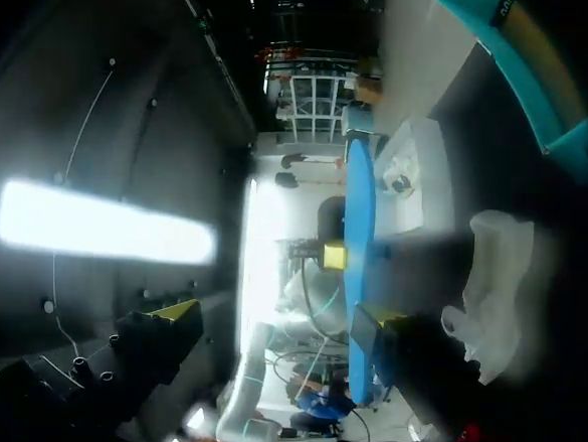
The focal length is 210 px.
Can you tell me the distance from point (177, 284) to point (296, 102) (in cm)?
418.4

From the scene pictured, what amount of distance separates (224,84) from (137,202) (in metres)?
3.133

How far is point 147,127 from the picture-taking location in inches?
86.75

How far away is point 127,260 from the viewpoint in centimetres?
214.3

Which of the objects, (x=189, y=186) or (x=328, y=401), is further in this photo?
(x=189, y=186)

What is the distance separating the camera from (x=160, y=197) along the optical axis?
2.750m

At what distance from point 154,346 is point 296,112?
431.6cm

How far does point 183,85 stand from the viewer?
8.800 ft

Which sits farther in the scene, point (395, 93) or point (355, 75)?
point (355, 75)

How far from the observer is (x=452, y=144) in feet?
1.248

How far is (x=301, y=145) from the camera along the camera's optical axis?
513.2 centimetres

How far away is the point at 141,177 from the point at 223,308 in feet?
12.137

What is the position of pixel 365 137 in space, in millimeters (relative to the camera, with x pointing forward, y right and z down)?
(1538, 576, -664)

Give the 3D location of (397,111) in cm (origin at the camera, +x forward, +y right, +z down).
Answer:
(221.2, 133.5, -139.1)

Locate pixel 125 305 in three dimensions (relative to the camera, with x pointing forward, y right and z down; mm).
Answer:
(2031, -2273, 1142)

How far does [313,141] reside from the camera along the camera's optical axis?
5.111 metres

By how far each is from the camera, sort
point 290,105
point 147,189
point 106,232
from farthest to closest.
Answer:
point 290,105, point 147,189, point 106,232

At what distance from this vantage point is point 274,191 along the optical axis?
16.510 ft

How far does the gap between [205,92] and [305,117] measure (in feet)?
6.741

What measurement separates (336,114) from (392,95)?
5.807 feet

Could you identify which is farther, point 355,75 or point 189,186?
point 189,186

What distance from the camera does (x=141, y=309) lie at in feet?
7.701

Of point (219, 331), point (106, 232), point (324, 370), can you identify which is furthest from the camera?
point (219, 331)
